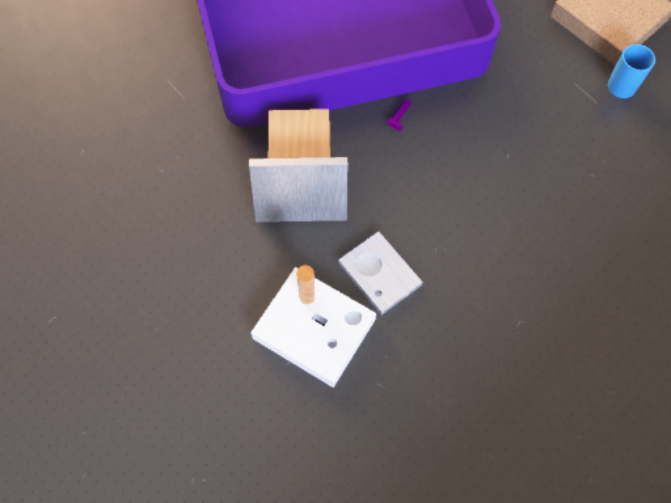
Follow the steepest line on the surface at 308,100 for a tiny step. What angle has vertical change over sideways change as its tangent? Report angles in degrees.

90

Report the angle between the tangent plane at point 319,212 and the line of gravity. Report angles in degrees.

18

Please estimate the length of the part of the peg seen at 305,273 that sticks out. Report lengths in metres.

0.057

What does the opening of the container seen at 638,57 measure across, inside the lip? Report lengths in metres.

0.029

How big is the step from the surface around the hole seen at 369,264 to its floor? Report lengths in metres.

0.006

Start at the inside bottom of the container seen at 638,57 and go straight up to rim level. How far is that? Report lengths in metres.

0.040

